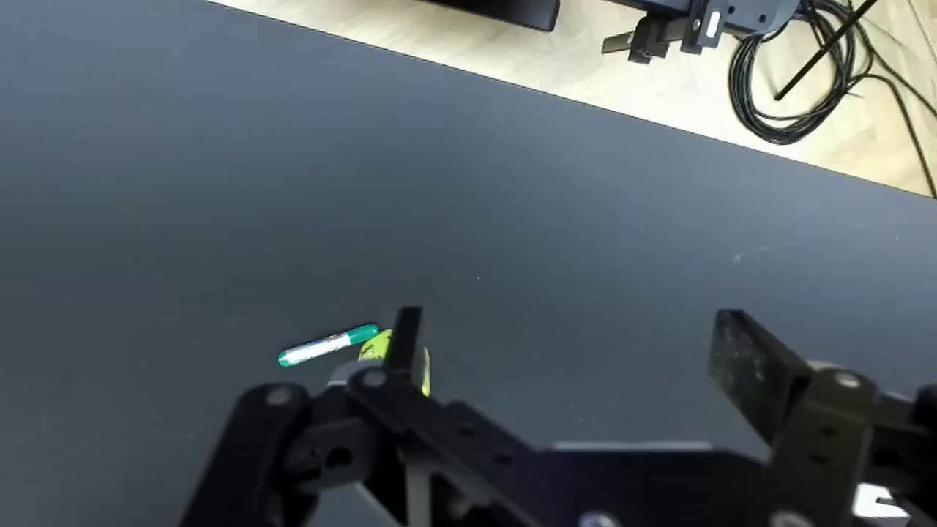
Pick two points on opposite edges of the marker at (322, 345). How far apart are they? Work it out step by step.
Physical size ≈ 12.1 cm
Edge pixels: (278, 361), (378, 327)
Size in pixels = √((378 − 278)² + (361 − 327)²) = 106 px
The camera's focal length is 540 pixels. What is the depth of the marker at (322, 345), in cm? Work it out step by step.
Depth = focal length × physical size / size in pixels = 540 × 12.1 / 106 = 61.6 cm
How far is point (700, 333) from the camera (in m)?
0.665
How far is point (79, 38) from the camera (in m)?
0.512
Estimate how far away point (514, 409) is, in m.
0.685
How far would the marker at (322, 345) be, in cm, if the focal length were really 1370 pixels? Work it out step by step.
Depth = focal length × physical size / size in pixels = 1370 × 12.1 / 106 = 156.4 cm
